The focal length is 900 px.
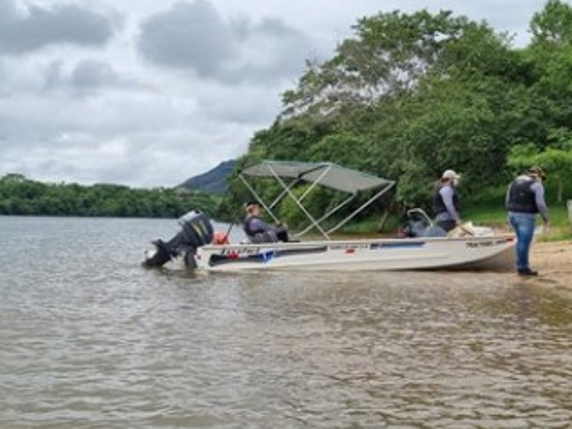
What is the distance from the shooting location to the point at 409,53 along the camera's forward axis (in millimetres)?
64302

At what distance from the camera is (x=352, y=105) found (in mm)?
63309

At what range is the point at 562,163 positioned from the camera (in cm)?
4618

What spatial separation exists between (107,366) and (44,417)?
8.68 ft

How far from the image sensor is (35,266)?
98.6ft

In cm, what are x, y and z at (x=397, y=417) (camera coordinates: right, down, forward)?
(94, 175, 796)

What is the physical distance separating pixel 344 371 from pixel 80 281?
14967 mm

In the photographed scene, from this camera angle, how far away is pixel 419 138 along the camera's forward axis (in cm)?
5036

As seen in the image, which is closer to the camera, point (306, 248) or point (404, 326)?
point (404, 326)

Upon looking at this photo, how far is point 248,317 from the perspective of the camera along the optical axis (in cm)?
1531

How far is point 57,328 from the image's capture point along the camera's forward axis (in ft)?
45.3

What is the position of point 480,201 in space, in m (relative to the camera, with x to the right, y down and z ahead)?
(11.28, -0.75, 54.78)

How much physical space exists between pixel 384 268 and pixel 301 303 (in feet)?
26.1

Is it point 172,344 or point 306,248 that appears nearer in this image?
point 172,344

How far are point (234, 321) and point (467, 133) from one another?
121ft

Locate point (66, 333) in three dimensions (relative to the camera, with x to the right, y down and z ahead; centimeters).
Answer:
(-331, 180, 1321)

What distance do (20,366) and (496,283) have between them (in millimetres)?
13951

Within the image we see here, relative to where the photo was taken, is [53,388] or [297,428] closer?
[297,428]

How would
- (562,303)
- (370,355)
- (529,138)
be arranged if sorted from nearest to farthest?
(370,355) < (562,303) < (529,138)

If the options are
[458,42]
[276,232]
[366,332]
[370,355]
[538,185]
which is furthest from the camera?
[458,42]

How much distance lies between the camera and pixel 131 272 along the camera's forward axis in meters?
27.3

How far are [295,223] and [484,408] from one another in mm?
52088

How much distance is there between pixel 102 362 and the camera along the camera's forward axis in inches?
417
